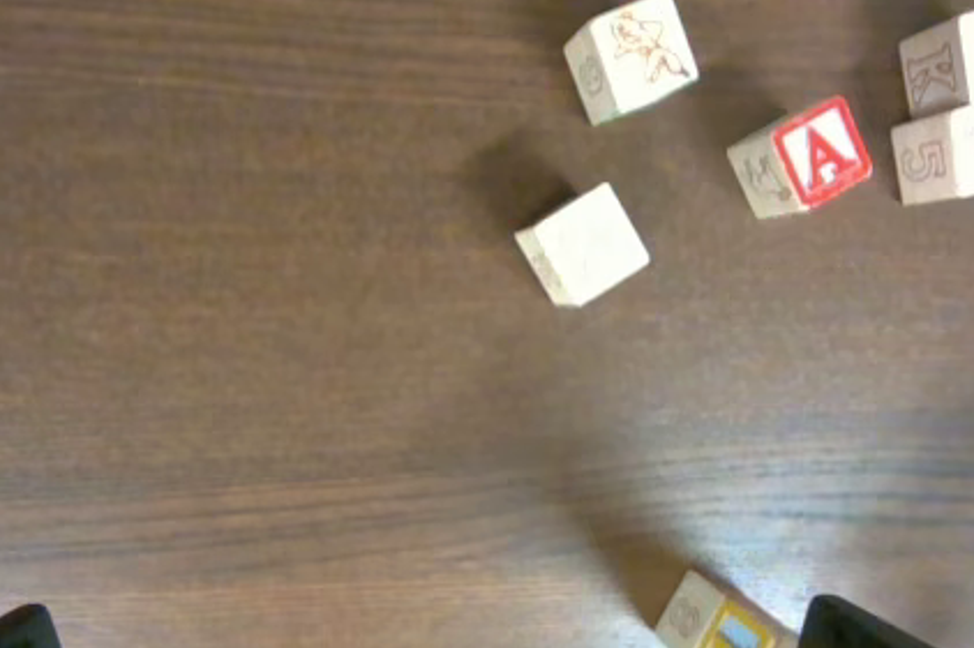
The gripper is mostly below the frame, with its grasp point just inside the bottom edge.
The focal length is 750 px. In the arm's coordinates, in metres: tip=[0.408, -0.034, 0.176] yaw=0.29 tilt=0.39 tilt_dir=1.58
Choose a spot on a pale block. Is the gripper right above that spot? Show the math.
Pale block: pixel (585, 250)
Going straight down, the gripper lands at: (377, 430)
Gap right in the image ≈ 0.068 m
Gap up in the image ≈ 0.065 m
Image right, in the arm's axes = (cos(yaw), sin(yaw)) = (cos(0.29), sin(0.29)) = (0.958, 0.286)
Image up, in the arm's axes = (-sin(yaw), cos(yaw)) = (-0.286, 0.958)
Move = gap right × image right + gap up × image up = 0.068 × (0.958, 0.286) + 0.065 × (-0.286, 0.958) = (0.047, 0.082) m
Goal = tip + move = (0.408, -0.034) + (0.047, 0.082) = (0.455, 0.048) m
Distance to move = √(0.047² + 0.082²) = 0.095 m
Lined up (within 0.02 m)? 0.095 ≥ 0.02, so no
